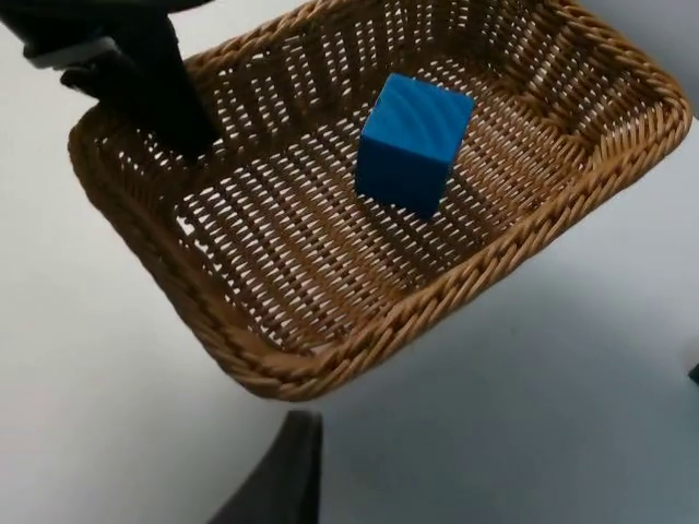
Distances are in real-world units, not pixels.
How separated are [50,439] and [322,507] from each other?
0.531 feet

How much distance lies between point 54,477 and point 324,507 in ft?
0.498

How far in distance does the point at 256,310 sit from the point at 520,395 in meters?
0.188

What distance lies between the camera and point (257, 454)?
0.390 meters

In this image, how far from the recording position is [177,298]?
0.278 metres

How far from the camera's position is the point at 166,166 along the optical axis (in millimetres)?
359

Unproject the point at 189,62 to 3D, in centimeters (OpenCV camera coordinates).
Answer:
(-8.0, -11.0, 33.6)

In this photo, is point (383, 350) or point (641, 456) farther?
point (641, 456)

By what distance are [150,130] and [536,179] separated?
0.711 ft

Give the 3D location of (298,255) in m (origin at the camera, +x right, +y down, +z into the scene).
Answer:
(-0.027, -0.014, 0.356)

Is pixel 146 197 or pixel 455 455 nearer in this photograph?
pixel 146 197

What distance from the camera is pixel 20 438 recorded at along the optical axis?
0.387 metres

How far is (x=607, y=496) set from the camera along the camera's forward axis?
1.276 ft

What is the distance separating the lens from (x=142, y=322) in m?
0.439

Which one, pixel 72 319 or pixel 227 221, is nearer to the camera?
pixel 227 221

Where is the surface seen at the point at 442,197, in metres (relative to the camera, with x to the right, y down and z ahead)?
(0.054, -0.048, 0.379)

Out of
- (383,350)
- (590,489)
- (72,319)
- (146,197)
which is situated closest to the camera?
(383,350)

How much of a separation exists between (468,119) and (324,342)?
134 millimetres

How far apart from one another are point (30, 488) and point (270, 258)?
0.606ft

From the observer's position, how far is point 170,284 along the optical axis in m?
0.282

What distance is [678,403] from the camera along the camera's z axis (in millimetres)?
429

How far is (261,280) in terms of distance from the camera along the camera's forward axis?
346mm

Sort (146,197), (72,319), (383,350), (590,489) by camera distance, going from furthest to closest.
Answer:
(72,319)
(590,489)
(146,197)
(383,350)
